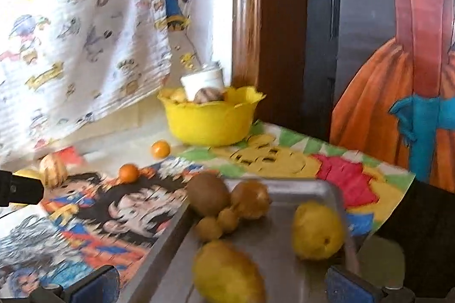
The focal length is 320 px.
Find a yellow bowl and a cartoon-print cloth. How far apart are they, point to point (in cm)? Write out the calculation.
Yellow bowl: at (212, 123), depth ≈ 56.1 cm
Cartoon-print cloth: at (23, 16), depth ≈ 36.4 cm
Difference across the image ≈ 32.7 cm
Depth difference = 56.1 - 36.4 = 19.7 cm
Distance = √(difference across the image² + depth difference²) = √(32.7² + 19.7²) = 38.2 cm
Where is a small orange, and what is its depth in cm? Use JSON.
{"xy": [160, 148], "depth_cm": 56.1}
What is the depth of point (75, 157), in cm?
55.5
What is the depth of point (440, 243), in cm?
68.9
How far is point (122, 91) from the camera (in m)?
0.571
